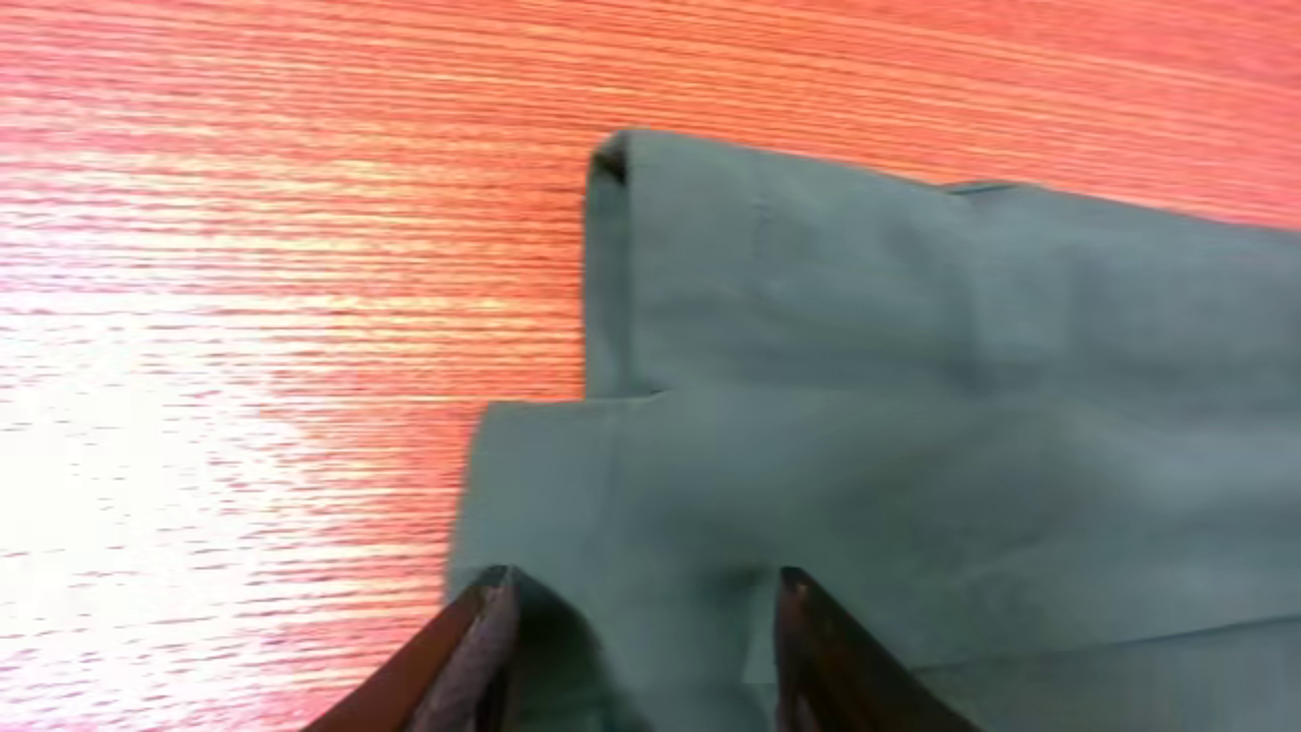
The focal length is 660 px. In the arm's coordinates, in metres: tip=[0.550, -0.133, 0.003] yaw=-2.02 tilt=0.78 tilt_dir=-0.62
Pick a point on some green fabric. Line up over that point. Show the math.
Green fabric: at (946, 387)
Going straight down, the gripper lands at: (630, 598)
Gap right in the picture ≈ 0.063 m
Gap up in the picture ≈ 0.040 m
Picture right, in the arm's axes = (cos(yaw), sin(yaw)) = (cos(-2.02), sin(-2.02)) = (-0.434, -0.901)
Picture up, in the arm's axes = (-sin(yaw), cos(yaw)) = (0.901, -0.434)
Move = gap right × picture right + gap up × picture up = 0.063 × (-0.434, -0.901) + 0.040 × (0.901, -0.434) = (0.009, -0.074) m
Target = tip + move = (0.550, -0.133) + (0.009, -0.074) = (0.559, -0.207) m
Length of the move = √(0.009² + (-0.074)²) = 0.075 m
Already lined up (within 0.02 m)? 0.075 ≥ 0.02, so no
